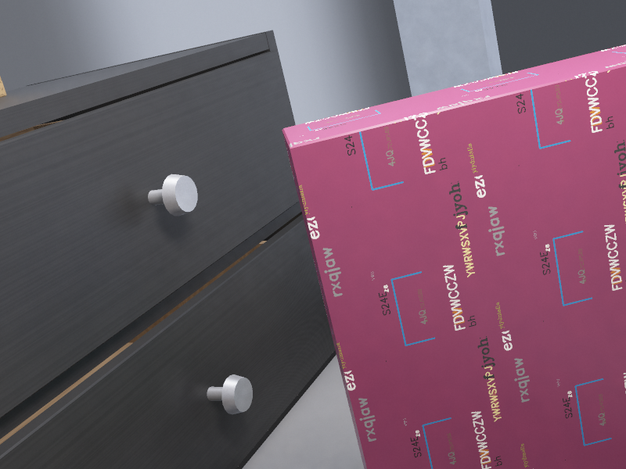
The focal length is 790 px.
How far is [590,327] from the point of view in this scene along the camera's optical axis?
1.088ft

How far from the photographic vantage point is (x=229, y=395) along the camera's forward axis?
1.792 ft

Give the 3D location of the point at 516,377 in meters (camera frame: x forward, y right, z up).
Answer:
(0.334, 0.086, -0.061)

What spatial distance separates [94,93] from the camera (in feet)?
1.648

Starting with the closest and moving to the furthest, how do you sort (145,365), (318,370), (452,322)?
(452,322)
(145,365)
(318,370)

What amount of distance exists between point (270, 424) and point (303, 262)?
0.482 ft

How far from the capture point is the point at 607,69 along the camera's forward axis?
0.303m

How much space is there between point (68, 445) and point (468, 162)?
0.933 ft

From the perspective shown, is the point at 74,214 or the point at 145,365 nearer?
the point at 74,214

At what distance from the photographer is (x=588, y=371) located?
0.337 metres

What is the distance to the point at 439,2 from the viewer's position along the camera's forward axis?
8.610 ft

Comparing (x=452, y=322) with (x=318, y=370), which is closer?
(x=452, y=322)

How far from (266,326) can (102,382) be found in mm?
191

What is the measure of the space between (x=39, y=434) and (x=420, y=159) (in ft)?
0.871

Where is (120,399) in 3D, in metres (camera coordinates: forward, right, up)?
(0.487, -0.118, -0.102)

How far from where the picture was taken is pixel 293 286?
27.00 inches

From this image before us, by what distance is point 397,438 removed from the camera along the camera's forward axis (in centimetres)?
33.7

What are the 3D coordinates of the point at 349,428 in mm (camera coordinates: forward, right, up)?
(638, 29, -157)

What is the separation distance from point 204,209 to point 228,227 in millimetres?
32

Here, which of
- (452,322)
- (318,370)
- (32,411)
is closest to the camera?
(452,322)

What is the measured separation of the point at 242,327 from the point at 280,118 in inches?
7.51

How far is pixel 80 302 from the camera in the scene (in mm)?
462
